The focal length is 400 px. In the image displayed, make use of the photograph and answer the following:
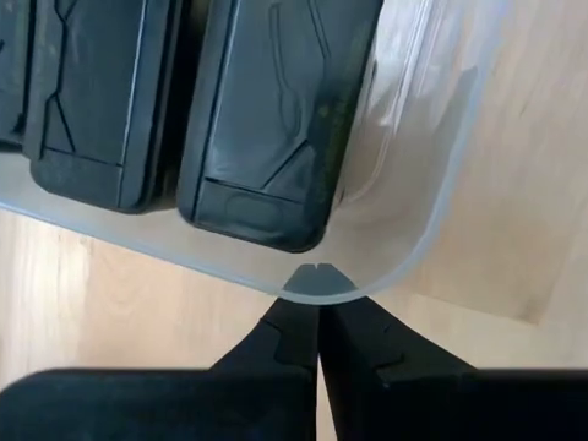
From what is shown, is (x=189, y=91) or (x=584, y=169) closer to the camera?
(x=189, y=91)

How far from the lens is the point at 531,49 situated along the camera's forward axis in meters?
0.138

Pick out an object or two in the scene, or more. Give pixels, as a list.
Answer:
- clear bin (419,233)

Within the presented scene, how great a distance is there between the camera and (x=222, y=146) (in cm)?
7.1

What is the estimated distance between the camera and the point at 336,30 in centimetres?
6.5

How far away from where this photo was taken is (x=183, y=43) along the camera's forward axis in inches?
2.81

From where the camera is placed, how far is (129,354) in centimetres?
18.0

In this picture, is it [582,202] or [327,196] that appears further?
[582,202]

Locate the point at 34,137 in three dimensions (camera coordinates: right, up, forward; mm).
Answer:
(-51, 16, 75)

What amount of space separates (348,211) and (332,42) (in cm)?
9.5

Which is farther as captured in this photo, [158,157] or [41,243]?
[41,243]

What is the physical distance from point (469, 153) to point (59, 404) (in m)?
0.145

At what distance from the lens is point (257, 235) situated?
0.073 metres

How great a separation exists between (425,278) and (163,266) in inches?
4.29

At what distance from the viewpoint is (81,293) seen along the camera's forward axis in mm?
181

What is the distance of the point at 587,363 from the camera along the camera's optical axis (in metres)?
0.148

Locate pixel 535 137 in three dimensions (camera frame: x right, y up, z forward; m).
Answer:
(0.084, 0.029, 0.141)

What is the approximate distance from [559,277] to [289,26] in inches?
5.33
